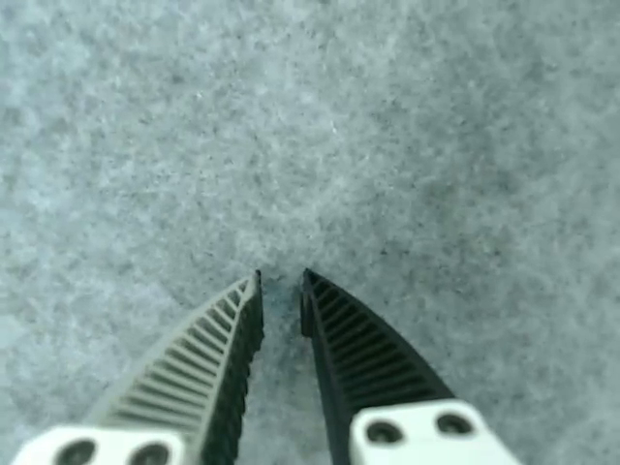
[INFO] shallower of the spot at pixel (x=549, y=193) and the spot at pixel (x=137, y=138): the spot at pixel (x=137, y=138)
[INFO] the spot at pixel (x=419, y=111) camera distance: 11.3cm
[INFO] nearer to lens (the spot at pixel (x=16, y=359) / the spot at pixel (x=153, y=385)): the spot at pixel (x=153, y=385)
